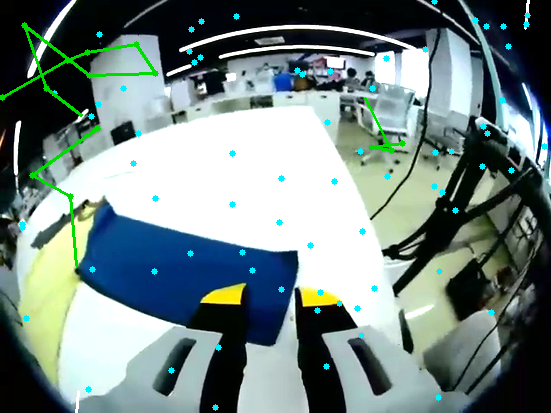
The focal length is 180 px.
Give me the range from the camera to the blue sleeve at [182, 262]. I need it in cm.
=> 16.6
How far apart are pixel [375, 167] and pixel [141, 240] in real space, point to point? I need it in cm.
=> 209.1
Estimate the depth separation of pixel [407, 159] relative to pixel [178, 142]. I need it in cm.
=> 132.9
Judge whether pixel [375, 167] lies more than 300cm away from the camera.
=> Nope.
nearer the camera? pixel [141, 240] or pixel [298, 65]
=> pixel [141, 240]
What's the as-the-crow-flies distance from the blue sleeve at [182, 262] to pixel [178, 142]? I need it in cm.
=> 52.1
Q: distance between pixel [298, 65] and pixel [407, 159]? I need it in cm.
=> 500.3
